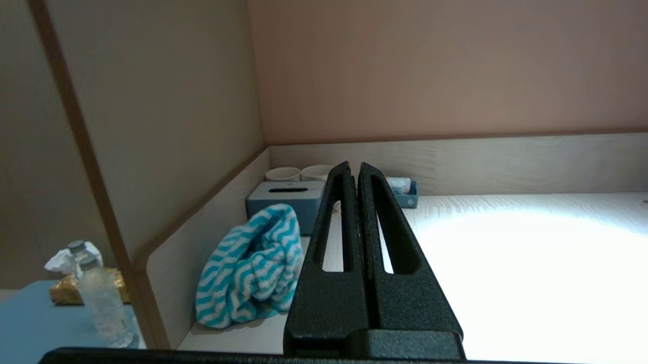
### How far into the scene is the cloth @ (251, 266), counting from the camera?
Approximately 46.9 centimeters

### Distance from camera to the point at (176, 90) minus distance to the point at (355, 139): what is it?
Approximately -36.0 centimeters

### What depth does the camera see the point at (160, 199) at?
Approximately 44.4 centimeters

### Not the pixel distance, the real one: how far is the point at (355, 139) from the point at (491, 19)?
Approximately 39.4 centimeters

